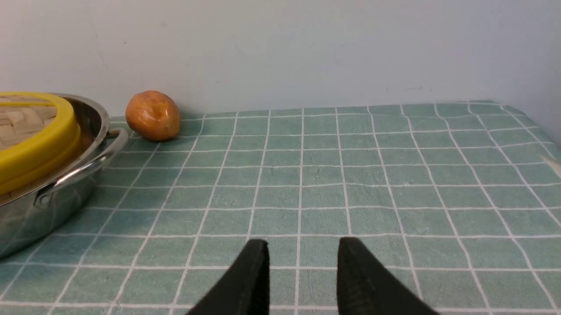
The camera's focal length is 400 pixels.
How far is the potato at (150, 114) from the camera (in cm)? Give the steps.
Actual span: about 7.2 cm
Edges: (128, 103), (179, 128)
Span in the image = sqrt((179 - 128)^2 + (128 - 103)^2) = 57 px
Distance from the camera = focal length * actual span / span in the image = 400 * 7.2 / 57 = 50.5 cm
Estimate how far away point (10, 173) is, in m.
0.330
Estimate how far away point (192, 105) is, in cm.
60.2
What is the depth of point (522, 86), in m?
0.539
